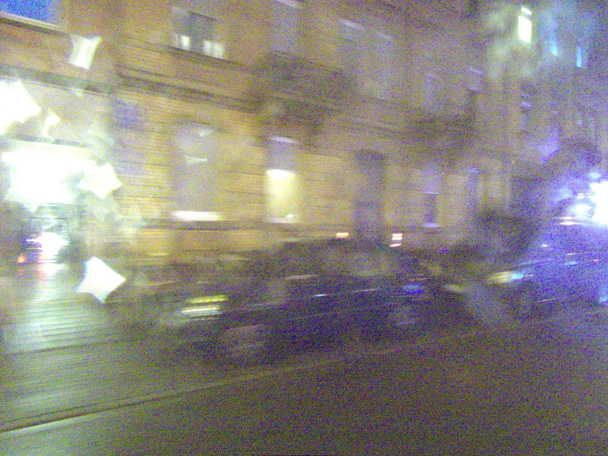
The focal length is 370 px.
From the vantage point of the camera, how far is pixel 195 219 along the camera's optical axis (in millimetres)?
8446

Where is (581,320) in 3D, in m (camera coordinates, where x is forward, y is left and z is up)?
(6.75, -5.02, -1.60)

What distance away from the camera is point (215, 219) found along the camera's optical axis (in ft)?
28.6

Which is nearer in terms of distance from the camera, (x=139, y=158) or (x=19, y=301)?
(x=139, y=158)

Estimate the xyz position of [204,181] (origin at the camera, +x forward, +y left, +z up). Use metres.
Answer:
(8.75, 2.33, 1.05)

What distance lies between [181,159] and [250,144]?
1676mm

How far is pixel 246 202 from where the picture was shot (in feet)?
29.9

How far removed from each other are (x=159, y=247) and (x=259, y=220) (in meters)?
2.41

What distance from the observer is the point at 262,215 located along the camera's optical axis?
931 cm

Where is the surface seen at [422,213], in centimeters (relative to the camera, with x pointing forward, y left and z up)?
(1259, -399, 46)

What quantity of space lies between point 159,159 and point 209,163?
1.18m

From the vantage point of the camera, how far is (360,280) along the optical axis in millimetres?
5050

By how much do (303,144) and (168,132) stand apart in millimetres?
3430

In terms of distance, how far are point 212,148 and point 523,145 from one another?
42.6 ft

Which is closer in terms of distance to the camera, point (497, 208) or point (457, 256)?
point (457, 256)

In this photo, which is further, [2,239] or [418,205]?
[418,205]

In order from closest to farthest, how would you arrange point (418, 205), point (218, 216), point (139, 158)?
point (139, 158), point (218, 216), point (418, 205)

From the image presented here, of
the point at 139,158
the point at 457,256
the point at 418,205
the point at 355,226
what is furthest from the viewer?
the point at 418,205

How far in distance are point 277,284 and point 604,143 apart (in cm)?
2187

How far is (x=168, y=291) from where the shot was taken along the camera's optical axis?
796 centimetres

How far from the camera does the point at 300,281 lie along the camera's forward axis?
4486 millimetres

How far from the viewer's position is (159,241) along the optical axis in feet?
26.5

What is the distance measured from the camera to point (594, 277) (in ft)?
28.1
